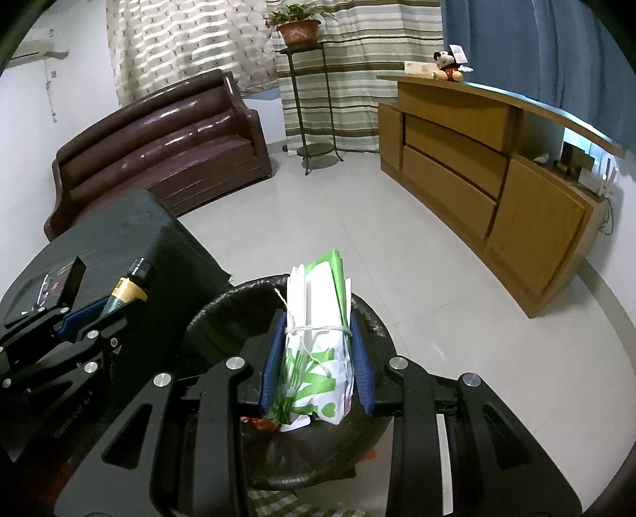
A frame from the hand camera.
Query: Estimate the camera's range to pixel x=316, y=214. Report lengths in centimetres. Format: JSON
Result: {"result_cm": 129}
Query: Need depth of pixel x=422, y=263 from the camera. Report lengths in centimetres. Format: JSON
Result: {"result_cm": 92}
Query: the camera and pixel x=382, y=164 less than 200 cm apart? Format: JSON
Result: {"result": true}
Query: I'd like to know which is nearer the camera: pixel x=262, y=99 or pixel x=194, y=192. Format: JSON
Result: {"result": "pixel x=194, y=192"}
